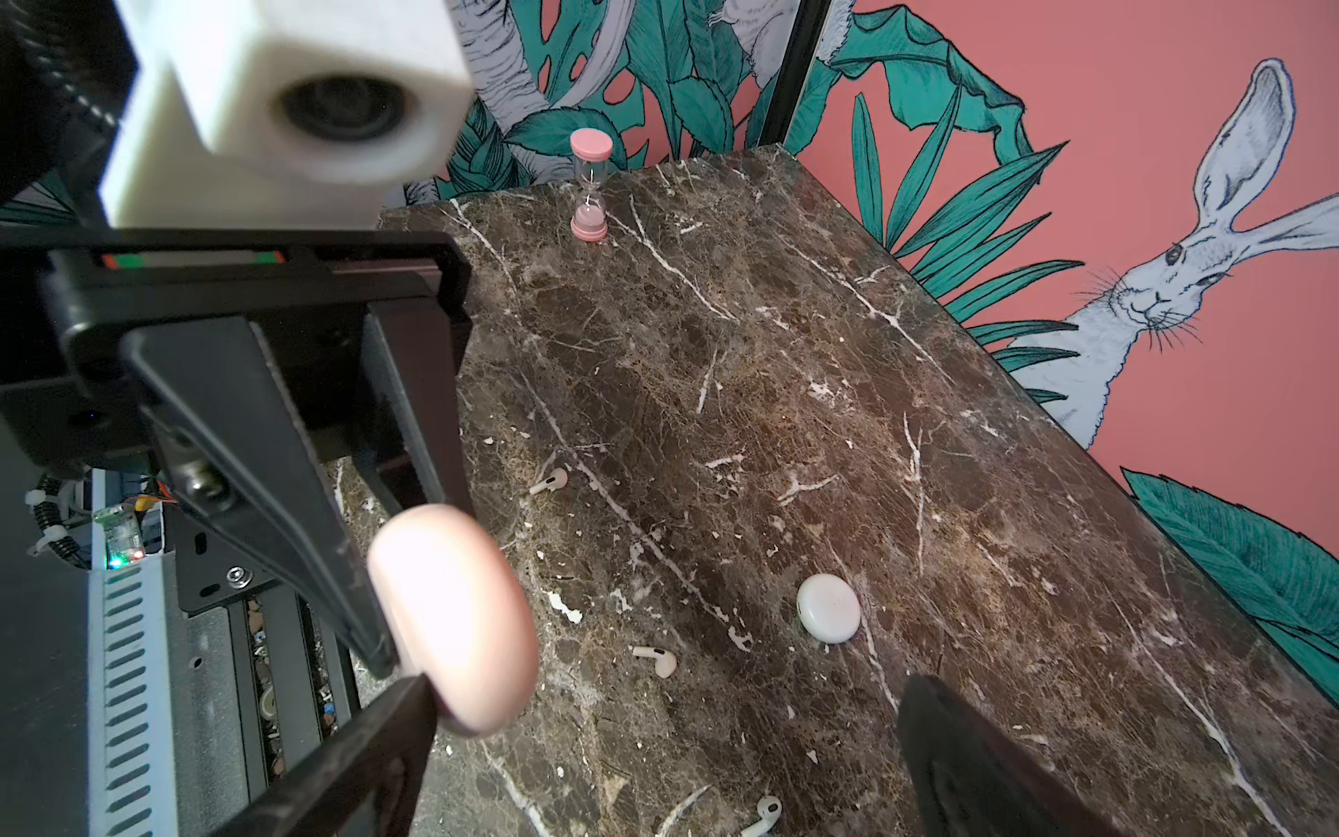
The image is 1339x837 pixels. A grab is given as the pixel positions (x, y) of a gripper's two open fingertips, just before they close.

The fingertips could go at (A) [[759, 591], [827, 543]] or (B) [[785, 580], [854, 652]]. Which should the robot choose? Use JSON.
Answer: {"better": "B", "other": "misses"}

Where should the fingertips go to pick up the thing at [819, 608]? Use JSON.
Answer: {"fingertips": [[799, 568], [847, 657]]}

